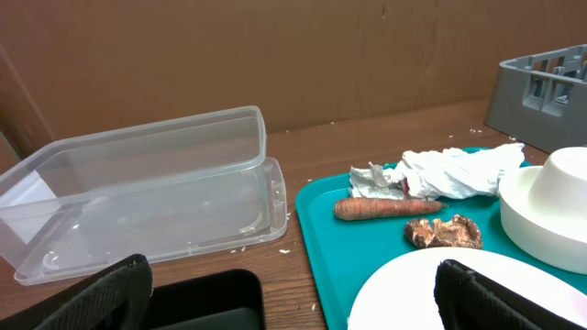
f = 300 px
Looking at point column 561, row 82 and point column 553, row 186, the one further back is point column 561, row 82.
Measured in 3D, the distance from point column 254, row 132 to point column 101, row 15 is 325 mm.
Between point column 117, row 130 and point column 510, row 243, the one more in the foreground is point column 510, row 243.
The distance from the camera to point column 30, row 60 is 505 mm.
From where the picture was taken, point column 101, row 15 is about 483 mm away.
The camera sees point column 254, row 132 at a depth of 452 mm.
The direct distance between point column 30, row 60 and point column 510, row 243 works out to 745 mm.
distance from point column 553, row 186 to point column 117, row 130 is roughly 527 mm
